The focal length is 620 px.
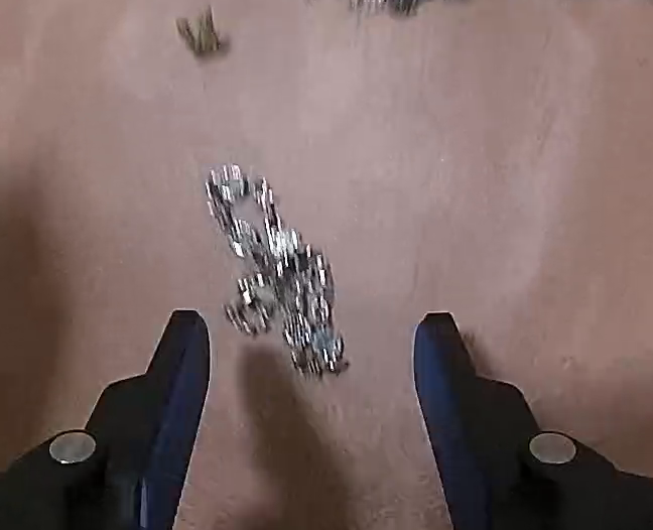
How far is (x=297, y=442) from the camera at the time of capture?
5.74 inches

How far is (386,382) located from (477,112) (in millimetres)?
67

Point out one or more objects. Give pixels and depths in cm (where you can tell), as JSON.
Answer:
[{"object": "pink cloth", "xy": [567, 191], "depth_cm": 13.6}, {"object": "crumpled chain", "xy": [278, 267]}]

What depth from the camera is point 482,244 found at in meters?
0.140

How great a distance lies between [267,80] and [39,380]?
10.6 cm

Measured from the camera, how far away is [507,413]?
0.092 meters

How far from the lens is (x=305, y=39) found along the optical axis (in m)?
0.153

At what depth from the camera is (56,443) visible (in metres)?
0.081

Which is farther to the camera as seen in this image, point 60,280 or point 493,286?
point 60,280

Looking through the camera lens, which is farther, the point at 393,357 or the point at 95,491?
the point at 393,357

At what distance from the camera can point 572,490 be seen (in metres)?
0.074

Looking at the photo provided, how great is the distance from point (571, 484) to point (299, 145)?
10.4 cm

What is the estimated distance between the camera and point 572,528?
6.8 cm

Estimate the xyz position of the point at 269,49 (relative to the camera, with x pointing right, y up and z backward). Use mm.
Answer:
(-15, 56, -155)

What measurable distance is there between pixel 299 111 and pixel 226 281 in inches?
1.82

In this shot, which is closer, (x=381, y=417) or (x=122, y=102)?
(x=381, y=417)

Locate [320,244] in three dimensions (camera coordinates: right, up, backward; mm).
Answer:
(-1, 5, -148)

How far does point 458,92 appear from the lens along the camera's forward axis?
5.65 inches
